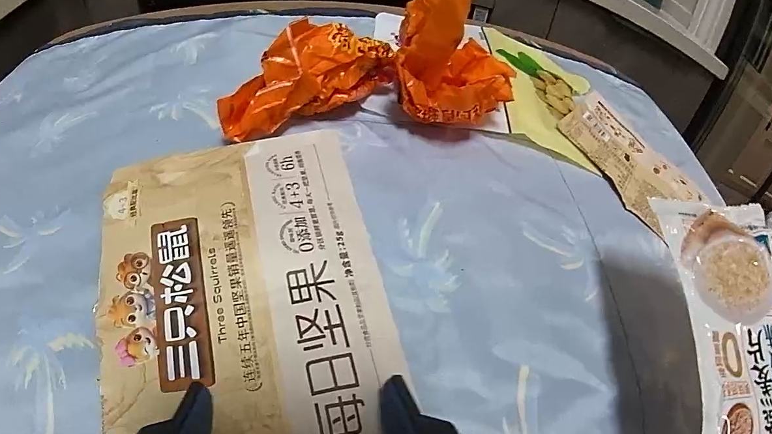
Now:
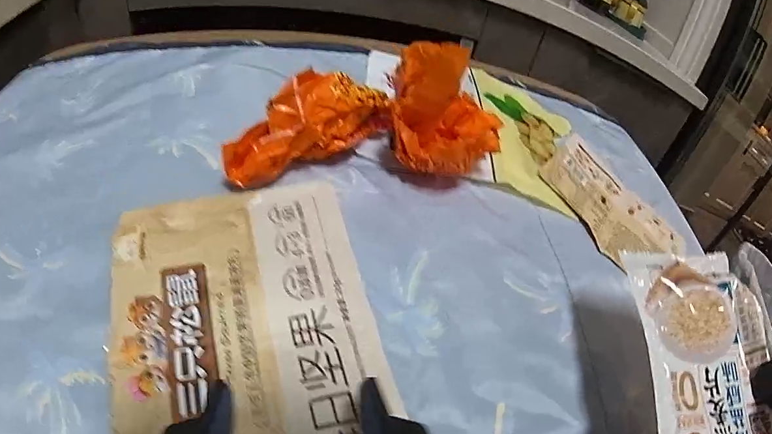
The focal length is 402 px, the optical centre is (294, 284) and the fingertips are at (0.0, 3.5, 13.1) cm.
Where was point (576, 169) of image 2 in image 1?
[596, 125]
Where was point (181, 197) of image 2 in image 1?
[175, 152]
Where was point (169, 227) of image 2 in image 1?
[161, 182]
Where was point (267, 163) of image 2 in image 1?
[263, 115]
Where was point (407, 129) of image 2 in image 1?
[412, 78]
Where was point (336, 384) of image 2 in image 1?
[335, 345]
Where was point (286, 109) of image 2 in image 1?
[282, 60]
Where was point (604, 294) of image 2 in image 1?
[631, 254]
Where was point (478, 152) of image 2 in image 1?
[491, 101]
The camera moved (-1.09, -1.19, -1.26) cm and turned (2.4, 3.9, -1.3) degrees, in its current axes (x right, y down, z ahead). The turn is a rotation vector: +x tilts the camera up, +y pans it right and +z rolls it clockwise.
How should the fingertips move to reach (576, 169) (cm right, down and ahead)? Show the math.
Same point in image 1: (596, 125)
Lens distortion: too large to triangulate
Depth by eye ≈ 23.6 cm
Right of the camera ≈ 21.0 cm
Down from the camera ≈ -8.6 cm
Offset = (right, down, depth) − fingertips = (21.0, -8.6, 23.6) − (0.0, 3.5, 13.1) = (21.0, -12.1, 10.5) cm
Between the fingers? no
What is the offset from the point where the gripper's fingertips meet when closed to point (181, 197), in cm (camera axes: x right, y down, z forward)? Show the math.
Same point in image 1: (175, 152)
Lens distortion: small
Corrected for the turn = (175, 152) rotated by (-2.4, -3.9, 1.3) degrees = (149, 165)
Shift in x = 149 − 181 = -32 px
Pixels from centre = 149 − 294 = -145 px
Depth = (focal length × move right − pixels from centre × move ahead) / shift = (402 × (-1.09) − (-145) × (-1.26)) / (-32) = (-438.18 − 182.7) / (-32) = -620.88 / (-32) = 19.4 cm
Right of the camera ≈ -5.7 cm
Down from the camera ≈ -4.4 cm
Offset = (right, down, depth) − fingertips = (-5.7, -4.4, 19.4) − (0.0, 3.5, 13.1) = (-5.7, -7.9, 6.3) cm
Between the fingers? no
